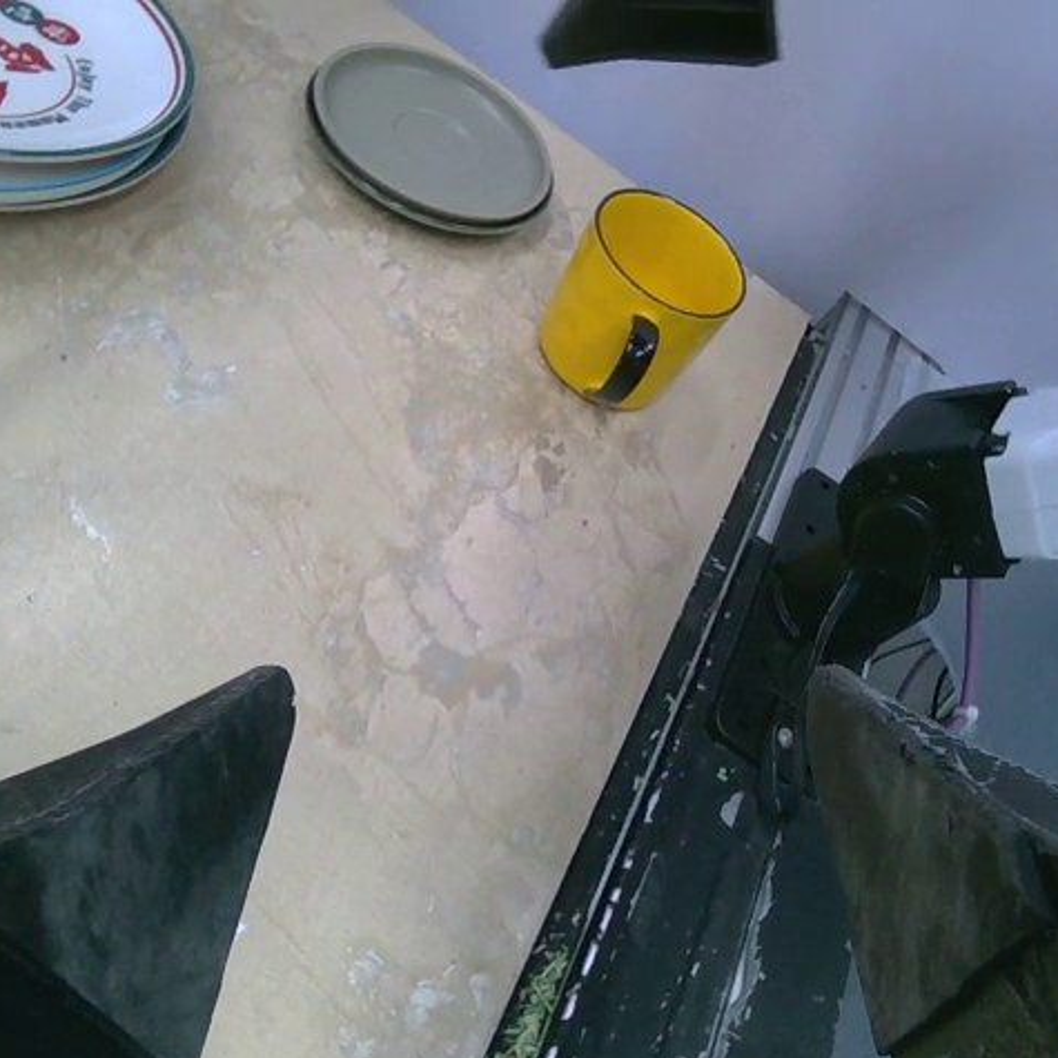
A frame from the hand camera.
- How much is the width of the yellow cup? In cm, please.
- ~8.1 cm.
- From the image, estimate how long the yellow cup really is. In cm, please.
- ~11.5 cm.
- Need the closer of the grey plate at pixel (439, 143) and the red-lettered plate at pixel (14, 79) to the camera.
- The red-lettered plate.
